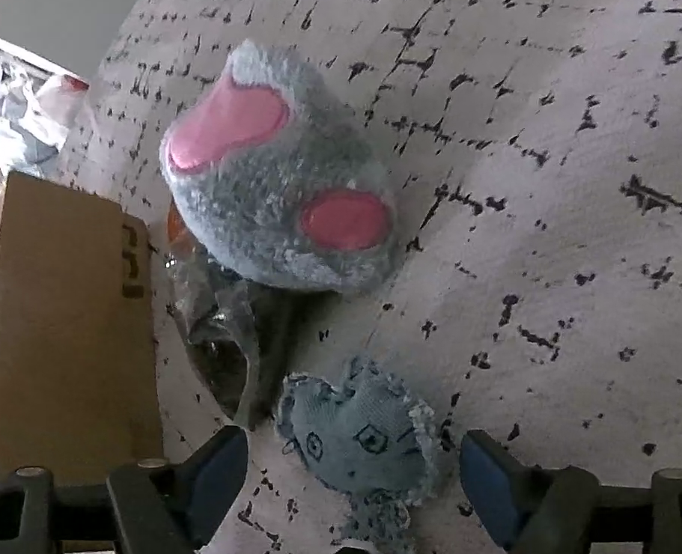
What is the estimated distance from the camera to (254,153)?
16.5 cm

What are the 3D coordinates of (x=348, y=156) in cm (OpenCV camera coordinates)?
(0.2, -3.7, 17.0)

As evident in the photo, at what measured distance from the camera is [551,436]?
0.141m

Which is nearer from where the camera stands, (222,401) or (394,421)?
(394,421)

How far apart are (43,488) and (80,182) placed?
0.379m

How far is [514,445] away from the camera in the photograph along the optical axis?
148 millimetres

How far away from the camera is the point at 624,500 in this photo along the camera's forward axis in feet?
0.251

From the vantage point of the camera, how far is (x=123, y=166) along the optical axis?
1.210 feet

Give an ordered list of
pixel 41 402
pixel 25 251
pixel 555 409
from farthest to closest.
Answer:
pixel 25 251, pixel 41 402, pixel 555 409

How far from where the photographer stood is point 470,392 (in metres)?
0.161

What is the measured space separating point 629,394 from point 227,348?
0.133m

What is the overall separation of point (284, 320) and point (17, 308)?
134 millimetres

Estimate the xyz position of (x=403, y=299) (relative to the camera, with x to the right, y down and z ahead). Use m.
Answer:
(0.021, 0.007, 0.184)

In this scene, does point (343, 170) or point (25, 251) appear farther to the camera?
point (25, 251)

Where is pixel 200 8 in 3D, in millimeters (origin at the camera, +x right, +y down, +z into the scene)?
(-99, -189, 352)

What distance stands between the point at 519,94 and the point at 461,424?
110 millimetres

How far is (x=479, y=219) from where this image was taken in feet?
0.562

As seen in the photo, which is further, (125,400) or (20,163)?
(20,163)

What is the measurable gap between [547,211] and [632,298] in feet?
0.121

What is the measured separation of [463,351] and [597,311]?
4.3cm

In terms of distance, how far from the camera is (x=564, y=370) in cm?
14.4

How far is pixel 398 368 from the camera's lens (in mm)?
179

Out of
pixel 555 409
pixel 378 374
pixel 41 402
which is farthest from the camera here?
pixel 41 402
